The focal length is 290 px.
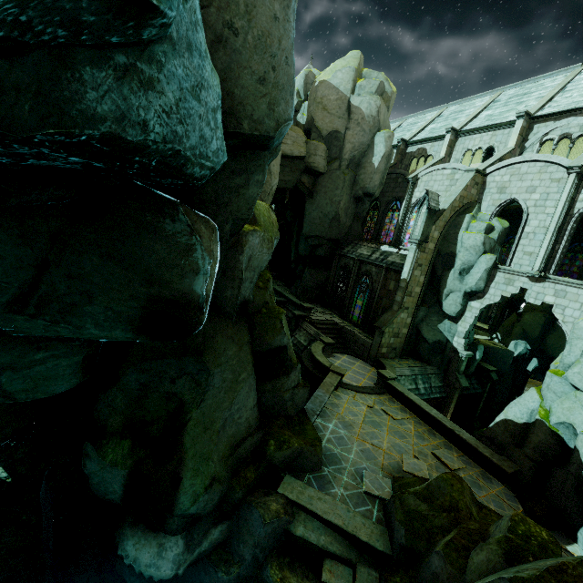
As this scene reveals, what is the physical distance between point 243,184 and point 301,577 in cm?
1075

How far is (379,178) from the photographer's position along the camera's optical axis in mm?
26312

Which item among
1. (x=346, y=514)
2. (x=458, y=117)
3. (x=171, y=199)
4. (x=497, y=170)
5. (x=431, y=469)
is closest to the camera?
(x=171, y=199)

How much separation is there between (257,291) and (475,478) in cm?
1221

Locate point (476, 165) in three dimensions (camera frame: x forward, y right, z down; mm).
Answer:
(22844, 14527, -9887)

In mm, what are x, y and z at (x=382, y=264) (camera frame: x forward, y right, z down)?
(23938, 7443, -2207)

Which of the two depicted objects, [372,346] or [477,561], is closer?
[477,561]

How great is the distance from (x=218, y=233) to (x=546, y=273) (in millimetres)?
19698

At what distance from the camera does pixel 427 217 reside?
65.5ft

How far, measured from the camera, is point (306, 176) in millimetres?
26812

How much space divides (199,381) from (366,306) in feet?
61.8

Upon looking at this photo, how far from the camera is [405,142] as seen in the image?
105 feet

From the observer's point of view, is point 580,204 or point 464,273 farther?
point 464,273

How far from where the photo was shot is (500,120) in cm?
2434

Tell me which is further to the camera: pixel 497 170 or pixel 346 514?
pixel 497 170

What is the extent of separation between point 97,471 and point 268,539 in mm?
5022

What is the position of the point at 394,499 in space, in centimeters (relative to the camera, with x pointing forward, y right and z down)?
(904, 321, 645)

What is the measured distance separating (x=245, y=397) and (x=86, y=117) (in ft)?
28.9

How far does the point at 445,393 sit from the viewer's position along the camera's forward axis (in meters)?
22.0

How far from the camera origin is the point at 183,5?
314 cm

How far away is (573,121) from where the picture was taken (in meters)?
20.0

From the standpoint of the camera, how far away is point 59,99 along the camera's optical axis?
7.60 ft

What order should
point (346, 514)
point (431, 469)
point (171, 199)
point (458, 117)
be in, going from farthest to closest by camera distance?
point (458, 117) > point (431, 469) > point (346, 514) > point (171, 199)
